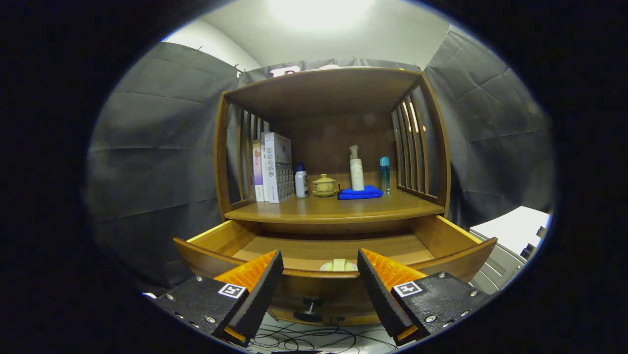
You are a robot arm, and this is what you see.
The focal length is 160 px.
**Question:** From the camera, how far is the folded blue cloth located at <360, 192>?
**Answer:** around 50.1 cm

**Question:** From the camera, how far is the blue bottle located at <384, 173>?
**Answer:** around 55.2 cm

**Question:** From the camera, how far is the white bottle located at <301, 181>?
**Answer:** around 55.8 cm

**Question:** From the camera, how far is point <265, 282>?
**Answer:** around 8.5 cm

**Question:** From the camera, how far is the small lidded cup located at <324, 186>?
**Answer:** around 55.6 cm

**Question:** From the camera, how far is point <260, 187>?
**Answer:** around 53.1 cm

